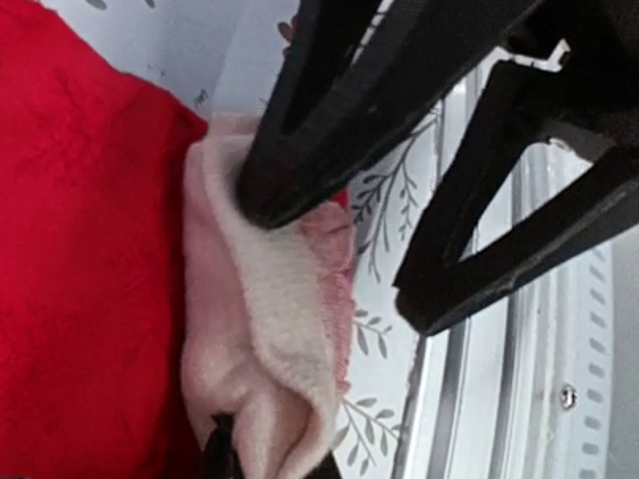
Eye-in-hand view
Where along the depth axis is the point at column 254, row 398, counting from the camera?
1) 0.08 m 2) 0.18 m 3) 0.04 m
1
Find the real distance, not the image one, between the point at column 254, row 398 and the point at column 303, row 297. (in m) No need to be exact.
0.02 m.
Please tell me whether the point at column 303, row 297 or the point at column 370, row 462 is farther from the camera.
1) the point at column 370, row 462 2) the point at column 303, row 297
1
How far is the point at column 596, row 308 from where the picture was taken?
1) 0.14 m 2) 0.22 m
2
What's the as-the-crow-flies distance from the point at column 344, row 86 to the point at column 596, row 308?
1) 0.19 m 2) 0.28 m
1
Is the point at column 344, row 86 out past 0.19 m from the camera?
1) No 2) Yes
1
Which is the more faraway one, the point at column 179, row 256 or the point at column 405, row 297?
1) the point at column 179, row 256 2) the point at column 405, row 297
2
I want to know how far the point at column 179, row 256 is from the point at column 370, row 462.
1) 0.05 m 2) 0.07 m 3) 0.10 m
2
